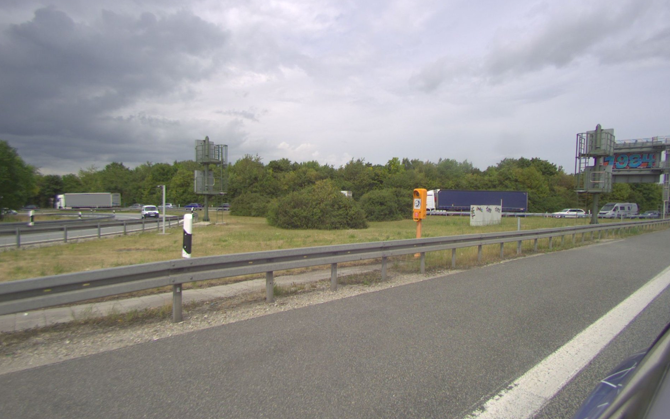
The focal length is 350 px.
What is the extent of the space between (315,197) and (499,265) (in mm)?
17167

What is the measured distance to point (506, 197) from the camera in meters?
54.0

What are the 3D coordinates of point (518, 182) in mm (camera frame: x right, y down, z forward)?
(33087, -4678, 64290)

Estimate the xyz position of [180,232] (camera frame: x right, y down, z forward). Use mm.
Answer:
(-8660, 1252, 19644)

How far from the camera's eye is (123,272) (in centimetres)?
800

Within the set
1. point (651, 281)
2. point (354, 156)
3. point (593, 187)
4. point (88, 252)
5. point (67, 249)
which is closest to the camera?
point (651, 281)

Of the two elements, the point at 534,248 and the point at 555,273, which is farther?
the point at 534,248

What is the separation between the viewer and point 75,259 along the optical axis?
9.80 meters

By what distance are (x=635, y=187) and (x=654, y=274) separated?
7919cm

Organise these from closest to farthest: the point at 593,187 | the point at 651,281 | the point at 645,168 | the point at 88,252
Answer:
the point at 651,281, the point at 88,252, the point at 593,187, the point at 645,168

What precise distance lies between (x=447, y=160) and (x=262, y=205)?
47.7 m

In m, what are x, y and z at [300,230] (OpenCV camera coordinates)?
(-2.07, 1.20, 21.16)

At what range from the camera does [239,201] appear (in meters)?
52.3

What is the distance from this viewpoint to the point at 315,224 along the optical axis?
2424cm

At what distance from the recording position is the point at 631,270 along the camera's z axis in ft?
27.3

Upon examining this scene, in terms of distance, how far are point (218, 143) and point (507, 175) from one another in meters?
55.3

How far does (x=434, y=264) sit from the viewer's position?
29.2 ft

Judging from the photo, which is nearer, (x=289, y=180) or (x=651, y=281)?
(x=651, y=281)

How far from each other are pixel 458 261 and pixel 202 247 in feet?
26.9

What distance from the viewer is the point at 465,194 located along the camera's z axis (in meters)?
54.3

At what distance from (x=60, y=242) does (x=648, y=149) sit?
6773 centimetres

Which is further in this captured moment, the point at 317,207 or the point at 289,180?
the point at 289,180

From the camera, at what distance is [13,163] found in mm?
56219
